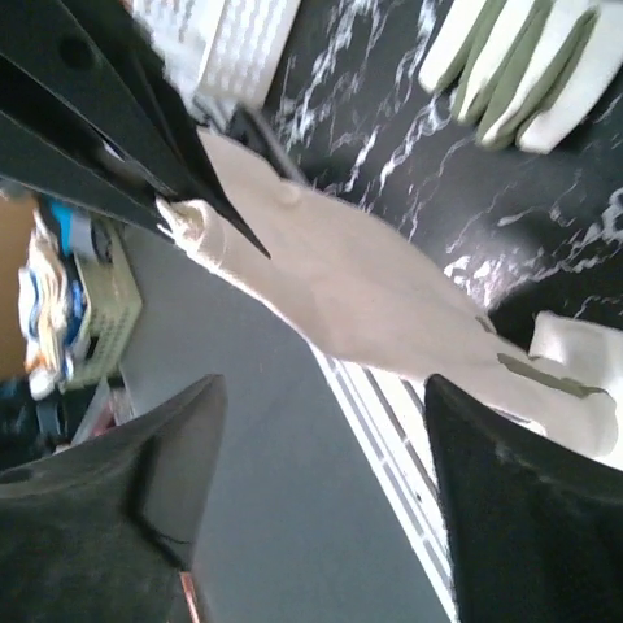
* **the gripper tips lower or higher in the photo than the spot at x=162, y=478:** higher
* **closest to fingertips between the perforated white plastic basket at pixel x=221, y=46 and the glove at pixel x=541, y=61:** glove
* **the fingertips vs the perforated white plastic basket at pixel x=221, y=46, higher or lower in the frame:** lower
